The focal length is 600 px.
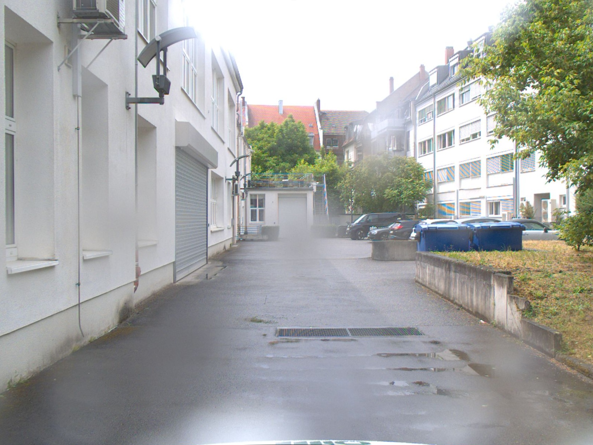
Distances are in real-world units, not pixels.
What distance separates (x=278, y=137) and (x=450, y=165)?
30.7m

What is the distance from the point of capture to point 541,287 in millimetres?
8586

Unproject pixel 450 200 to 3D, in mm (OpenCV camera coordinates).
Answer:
(13683, -1851, 53448)

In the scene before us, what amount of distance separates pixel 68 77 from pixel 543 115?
23.1ft

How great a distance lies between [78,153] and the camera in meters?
7.15

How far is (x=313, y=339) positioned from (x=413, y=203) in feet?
182

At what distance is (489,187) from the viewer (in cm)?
4581

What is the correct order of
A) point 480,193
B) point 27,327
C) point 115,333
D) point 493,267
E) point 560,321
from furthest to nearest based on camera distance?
point 480,193, point 493,267, point 115,333, point 560,321, point 27,327

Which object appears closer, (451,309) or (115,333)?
(115,333)

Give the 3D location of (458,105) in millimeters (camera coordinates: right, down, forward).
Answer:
(13881, -9568, 51396)

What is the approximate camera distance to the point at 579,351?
272 inches

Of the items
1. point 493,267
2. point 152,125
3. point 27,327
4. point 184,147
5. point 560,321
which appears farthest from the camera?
point 184,147

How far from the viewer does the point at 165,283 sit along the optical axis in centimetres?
1326

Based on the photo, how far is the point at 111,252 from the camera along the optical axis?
853 centimetres

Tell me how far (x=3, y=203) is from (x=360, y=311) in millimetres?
6664

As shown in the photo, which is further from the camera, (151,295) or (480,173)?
(480,173)

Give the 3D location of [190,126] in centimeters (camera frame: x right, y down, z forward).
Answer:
(-299, -260, 1690)

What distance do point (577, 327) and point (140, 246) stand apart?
781cm

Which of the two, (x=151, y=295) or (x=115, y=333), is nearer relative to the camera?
(x=115, y=333)

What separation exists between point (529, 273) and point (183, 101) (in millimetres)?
9903

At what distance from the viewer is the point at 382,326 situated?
30.5 feet

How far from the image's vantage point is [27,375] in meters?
5.69

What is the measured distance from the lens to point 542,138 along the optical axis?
11.2 meters
